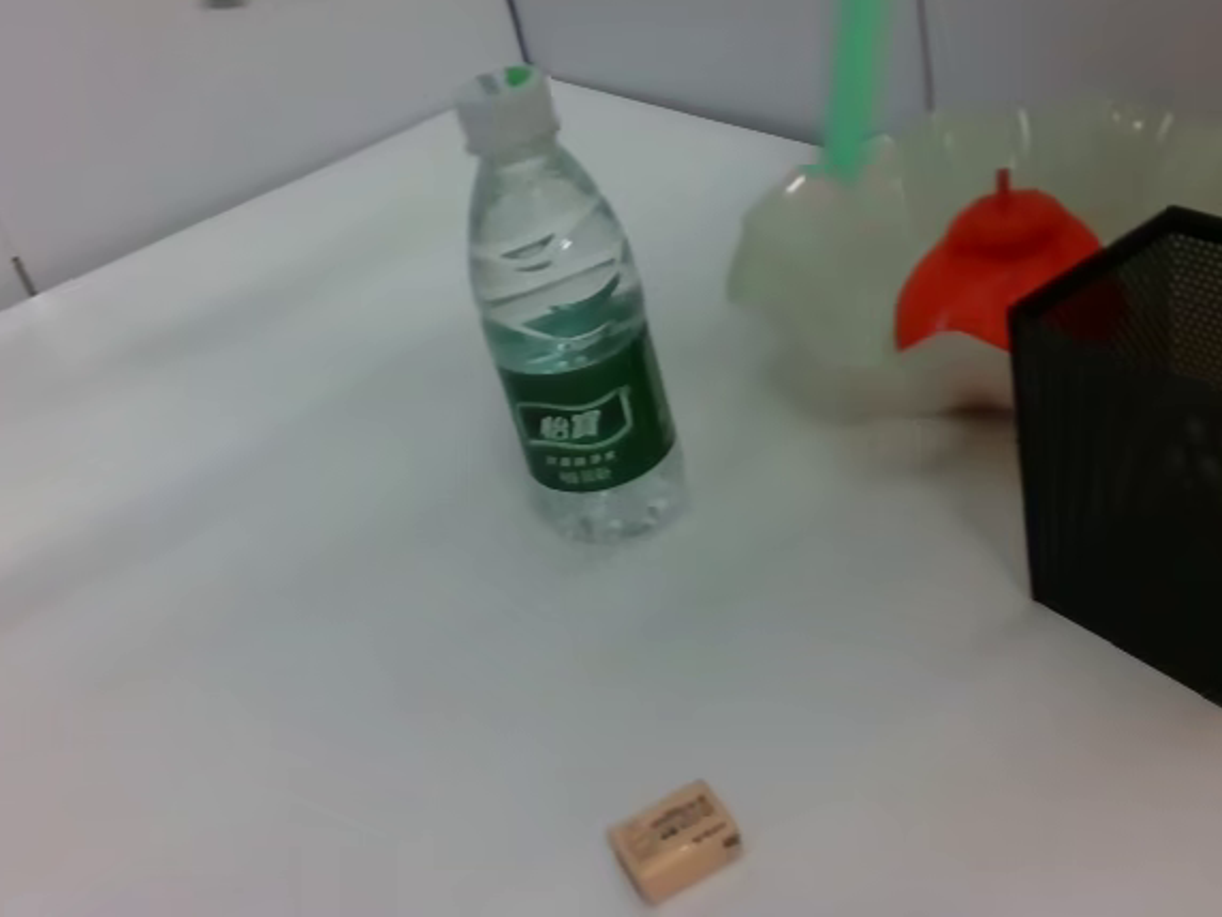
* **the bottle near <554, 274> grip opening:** 2.3 inches
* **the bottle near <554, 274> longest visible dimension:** 7.0 inches
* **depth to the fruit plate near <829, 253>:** 23.4 inches
